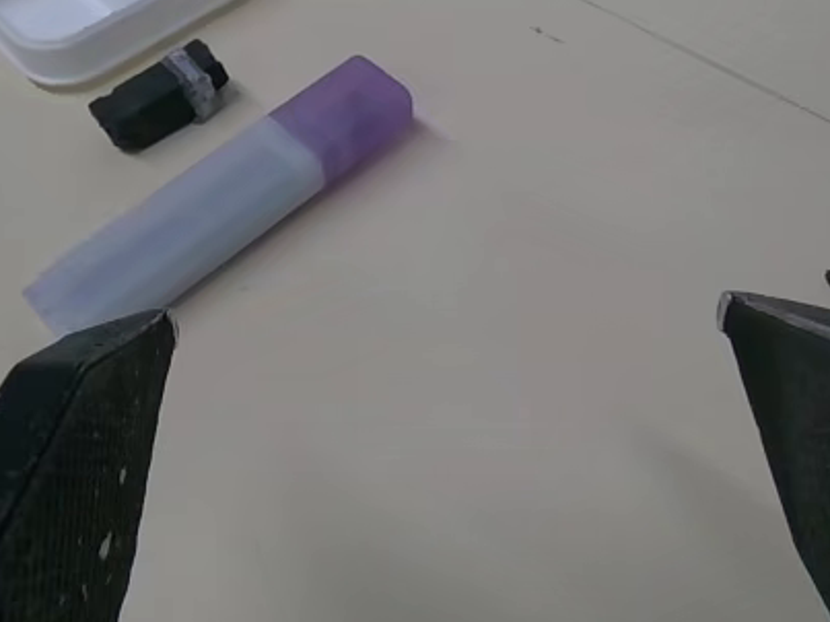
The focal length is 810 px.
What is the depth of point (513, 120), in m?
0.250
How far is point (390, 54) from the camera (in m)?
0.267
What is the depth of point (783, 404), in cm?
8.8
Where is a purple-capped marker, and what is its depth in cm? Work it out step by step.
Position in the image: (221, 188)
Edges: (50, 327), (400, 84)
Size in the image = √((400 - 50)² + (327 - 84)²) = 426 px
True size ≈ 11.6 cm
Depth = focal length · true size / size in the image = 810 · 11.6 / 426 = 22.1 cm
